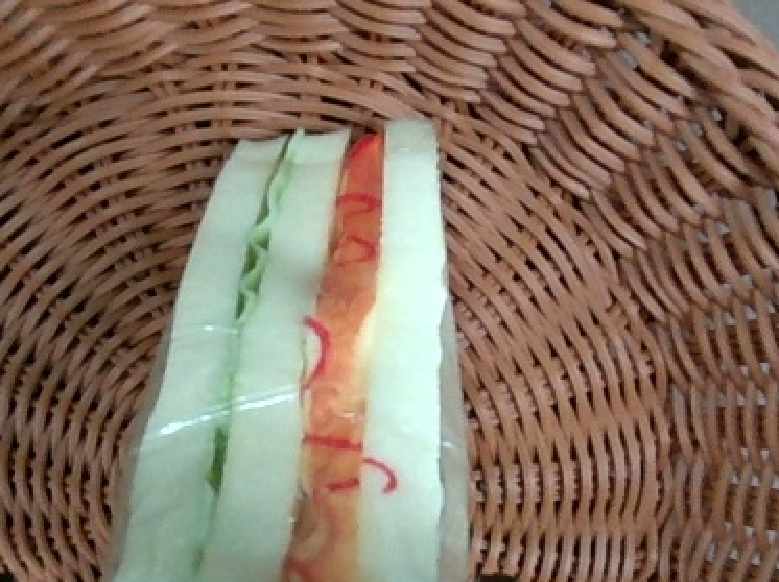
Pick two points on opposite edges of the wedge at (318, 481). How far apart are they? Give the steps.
True span ≈ 5.5 cm
Edge pixels: (135, 456), (466, 502)
Apparent span = √((466 - 135)² + (502 - 456)²) = 334 px
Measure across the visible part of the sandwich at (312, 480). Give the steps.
True span ≈ 5.5 cm
Edge pixels: (137, 457), (466, 501)
Apparent span = √((466 - 137)² + (501 - 457)²) = 332 px
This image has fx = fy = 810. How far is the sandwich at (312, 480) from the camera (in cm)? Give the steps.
Distance = focal length × true span / apparent span = 810 × 5.5 / 332 = 13.4 cm
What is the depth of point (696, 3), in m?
0.154
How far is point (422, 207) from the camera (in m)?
0.162
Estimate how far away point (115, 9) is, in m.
0.178
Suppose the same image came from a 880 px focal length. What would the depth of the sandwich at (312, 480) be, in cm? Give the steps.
Distance = focal length × true span / apparent span = 880 × 5.5 / 332 = 14.6 cm
